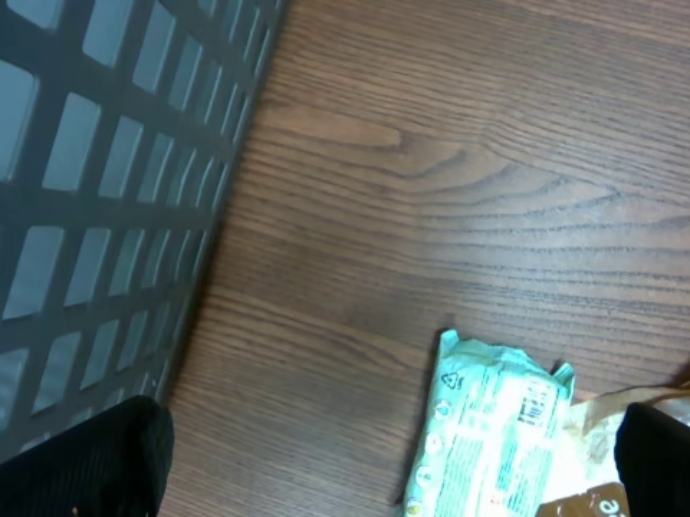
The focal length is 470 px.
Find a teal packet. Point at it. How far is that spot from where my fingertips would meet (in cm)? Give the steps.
Where the fingertips would meet: pixel (382, 424), depth ≈ 9.5 cm
Teal packet: pixel (498, 404), depth ≈ 25.7 cm
Forward = object depth - fingertip depth = 25.7 - 9.5 = 16.2 cm
Right of the fingertips ≈ 6.2 cm
Down from the fingertips ≈ 4.6 cm
Total distance = √(forward² + right² + down²) = √(16.2² + 6.2² + 4.6²) = 17.9 cm
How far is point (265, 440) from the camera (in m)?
0.291
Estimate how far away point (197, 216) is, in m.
0.251
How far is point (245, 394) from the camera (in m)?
0.292
